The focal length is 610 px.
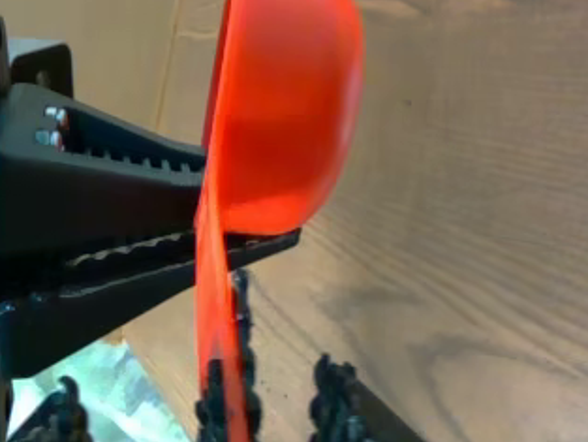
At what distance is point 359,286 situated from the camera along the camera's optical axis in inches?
18.00

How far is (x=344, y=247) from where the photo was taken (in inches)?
18.77

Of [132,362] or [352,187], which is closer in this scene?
[352,187]

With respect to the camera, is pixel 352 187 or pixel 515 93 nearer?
pixel 515 93

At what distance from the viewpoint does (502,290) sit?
1.170 ft

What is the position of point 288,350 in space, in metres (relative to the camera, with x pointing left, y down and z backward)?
(0.007, 0.110, -0.527)

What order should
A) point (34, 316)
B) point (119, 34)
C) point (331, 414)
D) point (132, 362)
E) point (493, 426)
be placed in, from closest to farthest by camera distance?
point (331, 414) → point (34, 316) → point (493, 426) → point (119, 34) → point (132, 362)

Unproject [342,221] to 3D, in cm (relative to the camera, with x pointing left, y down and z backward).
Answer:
(-3.5, 0.0, -48.2)

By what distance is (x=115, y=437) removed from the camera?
98.8 centimetres

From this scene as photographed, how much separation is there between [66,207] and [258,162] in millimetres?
39

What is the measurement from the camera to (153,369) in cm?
79.4

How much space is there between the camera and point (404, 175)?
0.429 meters

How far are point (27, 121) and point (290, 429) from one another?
1.427 ft

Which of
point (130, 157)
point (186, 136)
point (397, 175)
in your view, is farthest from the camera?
point (186, 136)

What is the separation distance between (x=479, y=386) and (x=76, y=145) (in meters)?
0.288

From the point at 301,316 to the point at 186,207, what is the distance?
0.392 metres

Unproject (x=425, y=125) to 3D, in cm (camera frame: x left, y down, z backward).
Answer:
(-8.3, -6.3, -41.9)

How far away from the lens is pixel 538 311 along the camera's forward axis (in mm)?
337

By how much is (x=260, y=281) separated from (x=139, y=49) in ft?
1.462

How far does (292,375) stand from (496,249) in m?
0.223

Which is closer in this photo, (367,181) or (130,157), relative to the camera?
(130,157)

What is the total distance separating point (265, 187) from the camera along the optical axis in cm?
12.1

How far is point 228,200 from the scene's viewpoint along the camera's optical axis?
0.391 ft
